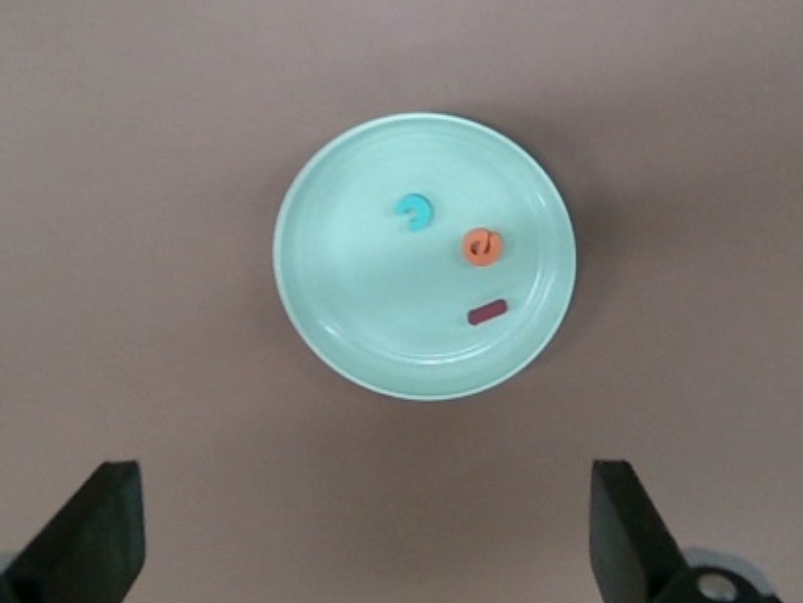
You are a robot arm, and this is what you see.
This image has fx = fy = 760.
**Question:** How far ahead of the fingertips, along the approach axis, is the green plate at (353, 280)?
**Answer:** approx. 35.8 centimeters

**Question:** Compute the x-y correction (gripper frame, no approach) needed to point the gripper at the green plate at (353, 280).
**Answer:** left 3.4 centimeters; down 3.1 centimeters

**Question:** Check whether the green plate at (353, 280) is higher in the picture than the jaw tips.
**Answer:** yes

